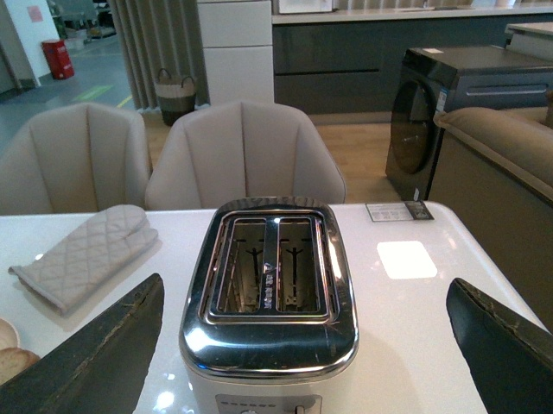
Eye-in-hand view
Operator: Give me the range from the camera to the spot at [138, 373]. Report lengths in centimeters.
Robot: 8.6 cm
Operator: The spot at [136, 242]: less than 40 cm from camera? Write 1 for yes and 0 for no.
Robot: 0
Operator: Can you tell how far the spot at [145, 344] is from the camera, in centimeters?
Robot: 8.8 cm
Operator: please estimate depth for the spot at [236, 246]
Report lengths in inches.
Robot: 16.0 in
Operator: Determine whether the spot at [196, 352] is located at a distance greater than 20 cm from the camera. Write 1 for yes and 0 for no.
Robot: 1
